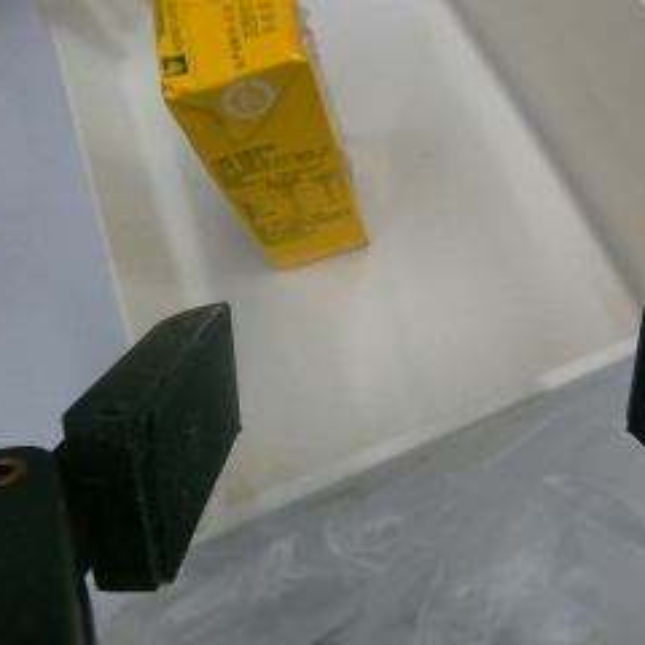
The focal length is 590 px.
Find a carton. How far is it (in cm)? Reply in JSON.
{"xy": [262, 127], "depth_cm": 16.9}
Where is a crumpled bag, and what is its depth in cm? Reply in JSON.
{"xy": [479, 536], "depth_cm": 17.7}
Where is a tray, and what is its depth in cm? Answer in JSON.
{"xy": [584, 173], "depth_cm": 23.8}
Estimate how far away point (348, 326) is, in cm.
23.5
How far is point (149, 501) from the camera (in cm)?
6.8
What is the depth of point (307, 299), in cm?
24.2
